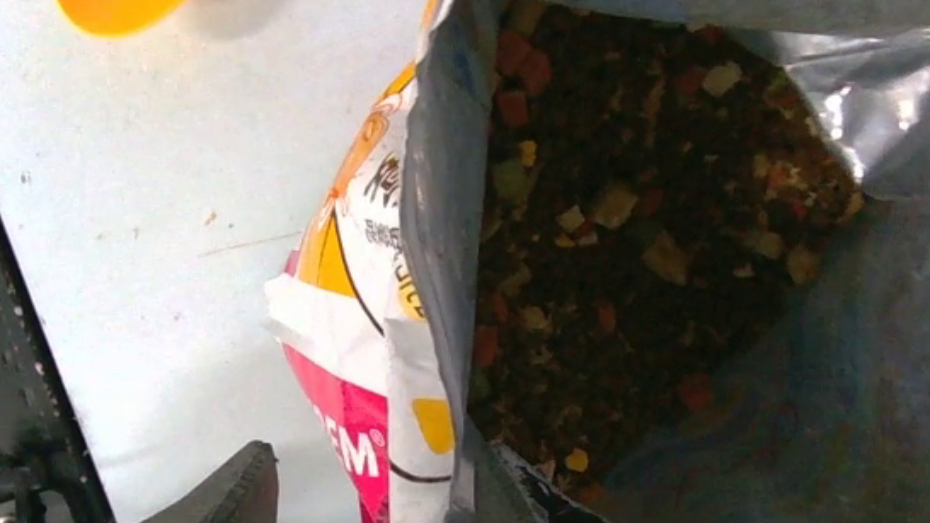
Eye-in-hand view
The left/right displacement of the bag located at x=888, y=465 relative to the tool tip is 141 millimetres right.
